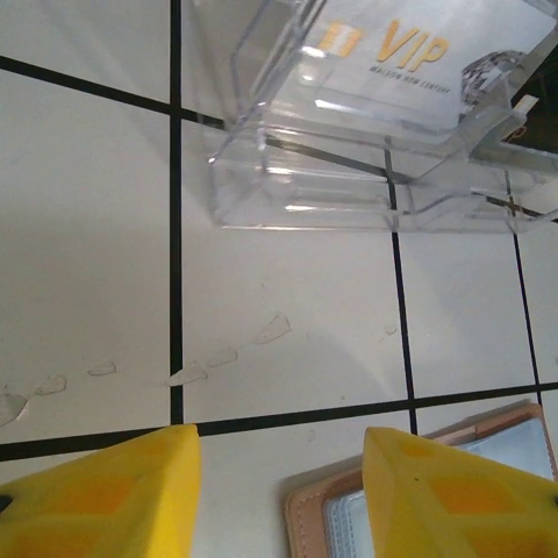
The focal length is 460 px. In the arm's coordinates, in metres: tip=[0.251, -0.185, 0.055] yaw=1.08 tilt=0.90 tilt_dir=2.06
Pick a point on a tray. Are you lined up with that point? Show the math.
Tray: pixel (299, 186)
Spot straight below the gripper: (184, 434)
Offset right in the picture ~ 0.041 m
Offset up in the picture ~ 0.087 m
Picture right, in the arm's axes = (cos(yaw), sin(yaw)) = (cos(1.08), sin(1.08)) = (0.471, 0.882)
Picture up, in the arm's axes = (-sin(yaw), cos(yaw)) = (-0.882, 0.471)
Move = offset right * picture right + offset up * picture up = 0.041 * (0.471, 0.882) + 0.087 * (-0.882, 0.471) = (-0.057, 0.077) m
New position = tip + move = (0.251, -0.185) + (-0.057, 0.077) = (0.194, -0.108) m
Distance to move = sqrt((-0.057)**2 + 0.077**2) = 0.096 m
Lined up (within 0.02 m)? 0.096 >= 0.02, so no
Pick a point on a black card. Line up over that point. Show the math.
Black card: pixel (555, 99)
Spot straight below the gripper: (184, 434)
Offset right in the picture ~ 0.124 m
Offset up in the picture ~ 0.125 m
Picture right, in the arm's axes = (cos(yaw), sin(yaw)) = (cos(1.08), sin(1.08)) = (0.471, 0.882)
Picture up, in the arm's axes = (-sin(yaw), cos(yaw)) = (-0.882, 0.471)
Move = offset right * picture right + offset up * picture up = 0.124 * (0.471, 0.882) + 0.125 * (-0.882, 0.471) = (-0.052, 0.168) m
New position = tip + move = (0.251, -0.185) + (-0.052, 0.168) = (0.199, -0.017) m
Distance to move = sqrt((-0.052)**2 + 0.168**2) = 0.176 m
Lined up before moving (within 0.02 m)? 0.176 >= 0.02, so no
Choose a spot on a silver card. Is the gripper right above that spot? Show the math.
Silver card: pixel (427, 57)
Spot straight below the gripper: (184, 434)
Offset right in the picture ~ 0.051 m
Offset up in the picture ~ 0.113 m
Picture right, in the arm's axes = (cos(yaw), sin(yaw)) = (cos(1.08), sin(1.08)) = (0.471, 0.882)
Picture up, in the arm's axes = (-sin(yaw), cos(yaw)) = (-0.882, 0.471)
Move = offset right * picture right + offset up * picture up = 0.051 * (0.471, 0.882) + 0.113 * (-0.882, 0.471) = (-0.076, 0.098) m
New position = tip + move = (0.251, -0.185) + (-0.076, 0.098) = (0.175, -0.087) m
Distance to move = sqrt((-0.076)**2 + 0.098**2) = 0.124 m
Lined up (within 0.02 m)? 0.124 >= 0.02, so no
